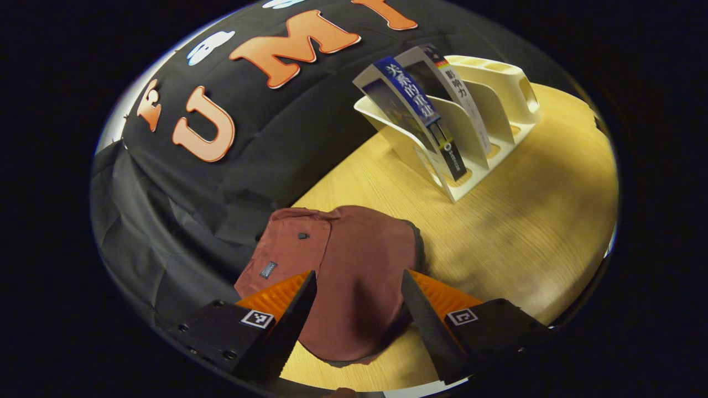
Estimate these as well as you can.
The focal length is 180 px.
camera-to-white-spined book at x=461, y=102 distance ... 181 millimeters
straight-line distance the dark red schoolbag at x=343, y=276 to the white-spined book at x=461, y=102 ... 339 millimeters
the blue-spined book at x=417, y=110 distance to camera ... 188 millimeters
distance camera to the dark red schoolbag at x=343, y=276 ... 237 millimeters
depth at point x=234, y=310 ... 61 millimeters
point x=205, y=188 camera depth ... 588 millimeters
